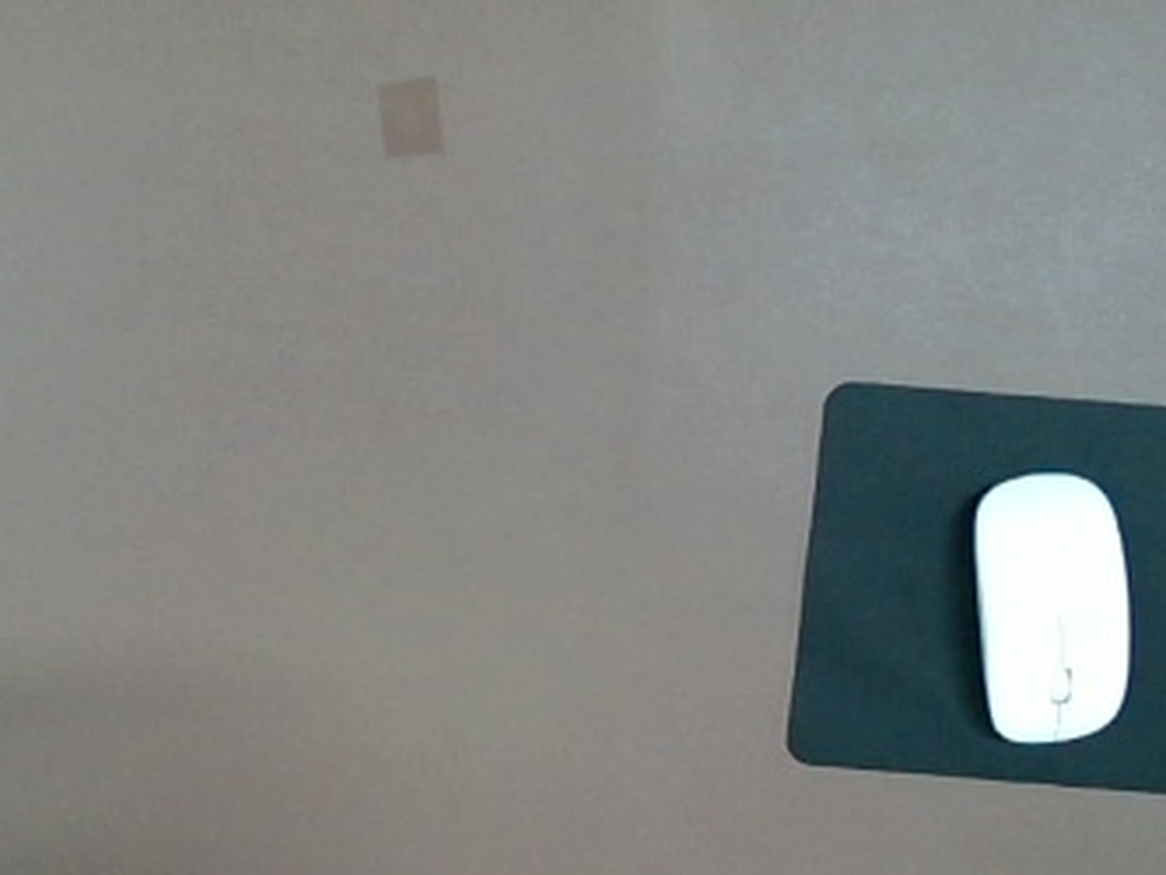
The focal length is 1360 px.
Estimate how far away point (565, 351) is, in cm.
56.3
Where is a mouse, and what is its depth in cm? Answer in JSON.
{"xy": [1045, 533], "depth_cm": 54.5}
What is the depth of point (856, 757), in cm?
58.2
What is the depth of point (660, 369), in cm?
56.2
